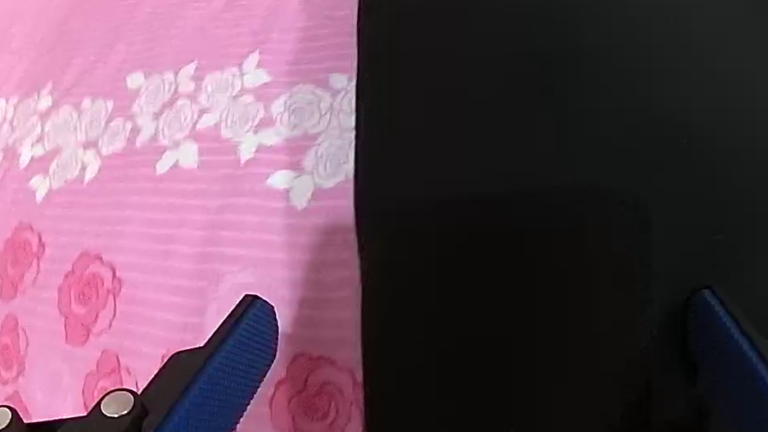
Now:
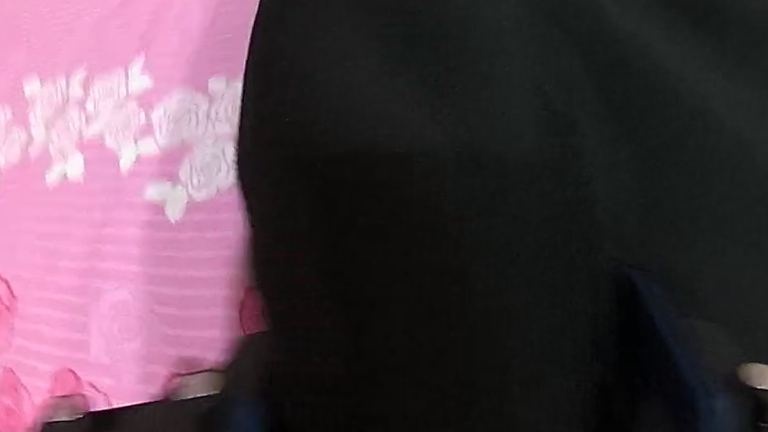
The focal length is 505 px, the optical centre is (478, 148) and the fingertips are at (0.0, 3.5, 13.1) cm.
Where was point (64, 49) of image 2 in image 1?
[167, 46]
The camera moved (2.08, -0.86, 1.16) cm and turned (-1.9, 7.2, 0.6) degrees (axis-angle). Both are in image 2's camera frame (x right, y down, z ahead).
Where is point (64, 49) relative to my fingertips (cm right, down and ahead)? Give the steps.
In image 1: (167, 46)
Lens distortion: too large to triangulate
Depth by eye ≈ 18.5 cm
Right of the camera ≈ -20.7 cm
Down from the camera ≈ -4.9 cm
Offset = (right, down, depth) − fingertips = (-20.7, -4.9, 18.5) − (0.0, 3.5, 13.1) = (-20.7, -8.4, 5.4) cm
Between the fingers? no
